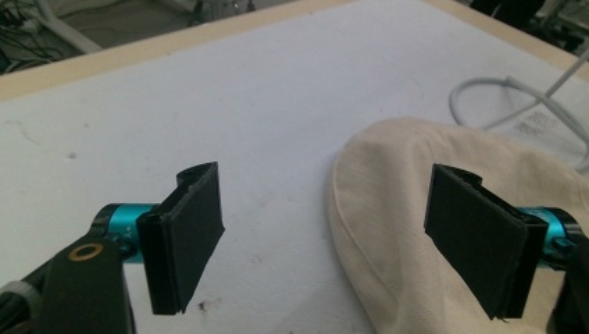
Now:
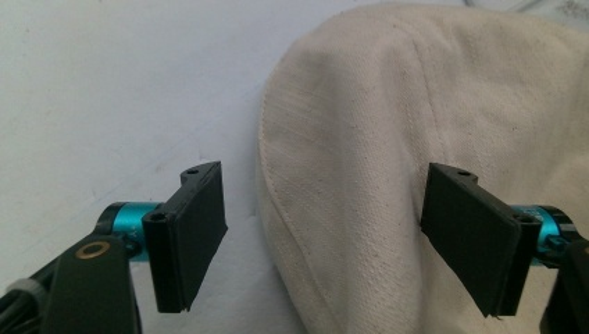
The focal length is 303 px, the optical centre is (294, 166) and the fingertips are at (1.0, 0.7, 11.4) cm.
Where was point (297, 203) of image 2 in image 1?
[360, 226]
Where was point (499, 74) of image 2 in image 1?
[474, 162]
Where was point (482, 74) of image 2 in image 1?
[465, 161]
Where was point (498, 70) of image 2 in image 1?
[473, 159]
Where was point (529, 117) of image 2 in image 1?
[493, 186]
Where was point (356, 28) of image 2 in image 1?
[394, 132]
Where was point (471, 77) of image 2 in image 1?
[459, 162]
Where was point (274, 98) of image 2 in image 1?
[344, 166]
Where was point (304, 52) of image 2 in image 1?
[364, 142]
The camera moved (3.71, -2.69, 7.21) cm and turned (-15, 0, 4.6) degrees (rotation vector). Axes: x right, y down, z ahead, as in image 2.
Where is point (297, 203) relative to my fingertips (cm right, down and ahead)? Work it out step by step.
In image 1: (360, 226)
Lens distortion: small
Corrected for the turn = (360, 226) rotated by (15, 0, -4.6) degrees = (360, 141)
Disparity in x = 360 - 297 = 63 px
Pixels from centre = 360 - 294 = 66 px
Depth = (focal length * move right - pixels from centre * move ahead) / disparity = (303 * 3.71 - 66 * 7.21) / 63 = (1124.13 - 475.86) / 63 = 648.27 / 63 = 10.3 cm
Right of the camera = (x - centre x) * depth / focal length = (297 - 294) * 10.3 / 303 = 0.1 cm
Down from the camera = (y - centre y) * depth / focal length = (203 - 166) * 10.3 / 303 = 1.3 cm
From the fingertips = (right, down, depth) - fingertips = (0.1, 1.3, 10.3) - (1.0, 0.7, 11.4) = (-0.9, 0.6, -1.1) cm
Would closing now pinch that exact spot? yes
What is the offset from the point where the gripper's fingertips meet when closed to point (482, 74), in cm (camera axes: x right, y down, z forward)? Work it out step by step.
In image 1: (465, 161)
Lens distortion: small, but the parallax is too slight for a reliable depth
Depth ≈ 11.3 cm
Right of the camera = (x - centre x) * depth / focal length = (482 - 294) * 11.3 / 303 = 7.0 cm
Down from the camera = (y - centre y) * depth / focal length = (74 - 166) * 11.3 / 303 = -3.4 cm
From the fingertips = (right, down, depth) - fingertips = (7.0, -3.4, 11.3) - (1.0, 0.7, 11.4) = (6.0, -4.1, -0.1) cm
Would closing now pinch that exact spot? no
